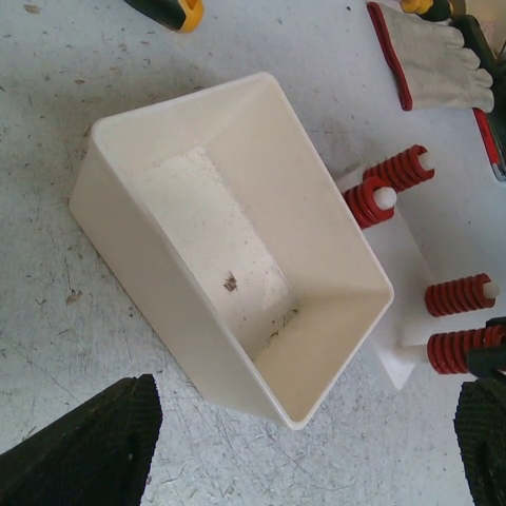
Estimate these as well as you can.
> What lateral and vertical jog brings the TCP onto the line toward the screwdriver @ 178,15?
Approximately 8.3 cm to the left and 9.8 cm up.
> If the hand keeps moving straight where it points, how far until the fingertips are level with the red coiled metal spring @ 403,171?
25.5 cm more.
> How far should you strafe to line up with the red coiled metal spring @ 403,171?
Just about 7.1 cm to the right.
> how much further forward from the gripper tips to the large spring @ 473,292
Still 22.2 cm.
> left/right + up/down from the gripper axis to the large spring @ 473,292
The alignment correction needed for the large spring @ 473,292 in gripper coordinates is 13.2 cm to the right and 10.0 cm down.
